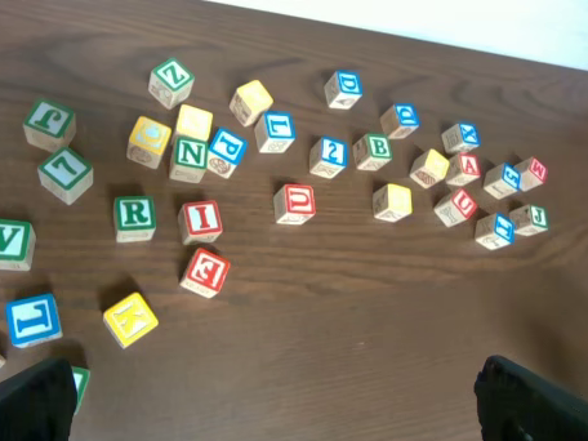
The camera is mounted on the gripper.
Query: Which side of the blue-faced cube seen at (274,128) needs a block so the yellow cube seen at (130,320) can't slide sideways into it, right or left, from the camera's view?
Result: Left
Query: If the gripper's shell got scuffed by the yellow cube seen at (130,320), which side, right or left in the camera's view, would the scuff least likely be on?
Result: Right
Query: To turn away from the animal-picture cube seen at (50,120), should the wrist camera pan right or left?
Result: Right
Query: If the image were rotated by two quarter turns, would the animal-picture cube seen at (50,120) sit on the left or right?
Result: Right
